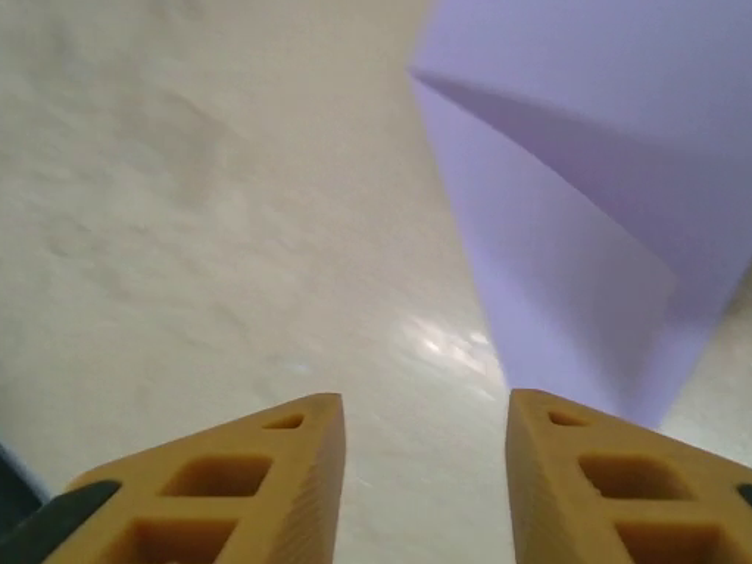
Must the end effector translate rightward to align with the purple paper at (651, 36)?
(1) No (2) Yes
2
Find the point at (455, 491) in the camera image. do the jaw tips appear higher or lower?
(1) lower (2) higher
2
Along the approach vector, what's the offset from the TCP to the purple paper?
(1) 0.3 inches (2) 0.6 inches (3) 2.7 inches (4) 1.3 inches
3
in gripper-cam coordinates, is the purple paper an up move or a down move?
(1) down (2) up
2
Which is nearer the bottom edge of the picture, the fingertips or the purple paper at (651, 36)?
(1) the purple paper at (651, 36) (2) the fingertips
2
